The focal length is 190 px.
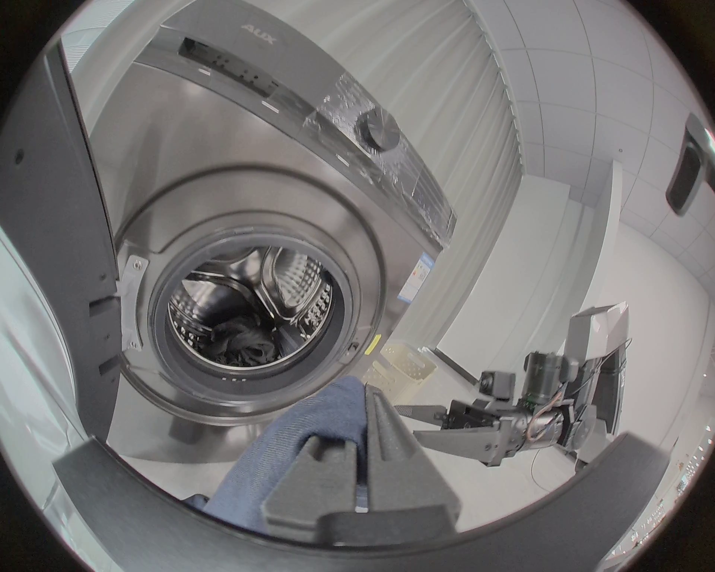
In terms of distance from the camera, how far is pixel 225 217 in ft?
0.587

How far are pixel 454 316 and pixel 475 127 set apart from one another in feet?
6.853

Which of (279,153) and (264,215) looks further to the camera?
(264,215)

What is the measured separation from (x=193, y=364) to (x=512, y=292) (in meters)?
2.771

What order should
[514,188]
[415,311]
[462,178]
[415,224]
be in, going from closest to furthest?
[415,224] → [462,178] → [415,311] → [514,188]

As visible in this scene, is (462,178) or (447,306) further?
(447,306)

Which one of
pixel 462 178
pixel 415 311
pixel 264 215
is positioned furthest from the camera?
pixel 415 311

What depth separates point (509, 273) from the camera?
6.635 feet

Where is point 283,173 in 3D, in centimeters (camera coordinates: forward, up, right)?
(18.8, 12.4, -8.2)

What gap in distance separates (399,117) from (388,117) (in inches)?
31.26

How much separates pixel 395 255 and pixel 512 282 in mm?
2467

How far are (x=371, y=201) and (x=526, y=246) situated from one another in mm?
2712

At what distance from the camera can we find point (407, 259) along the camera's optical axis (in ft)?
1.193

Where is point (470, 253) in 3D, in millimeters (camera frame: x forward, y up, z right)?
(1805, 326, 1170)

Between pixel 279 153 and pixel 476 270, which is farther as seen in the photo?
pixel 476 270

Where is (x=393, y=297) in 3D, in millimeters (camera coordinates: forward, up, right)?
(395, -26, 74)

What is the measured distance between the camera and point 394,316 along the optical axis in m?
0.429

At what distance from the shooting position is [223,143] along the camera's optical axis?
0.137 meters

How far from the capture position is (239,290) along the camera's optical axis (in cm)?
48.8

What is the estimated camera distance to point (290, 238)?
227 millimetres

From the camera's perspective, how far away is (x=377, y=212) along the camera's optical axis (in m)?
0.276

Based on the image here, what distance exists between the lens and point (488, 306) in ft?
6.945

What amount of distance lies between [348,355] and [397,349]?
2.386 feet
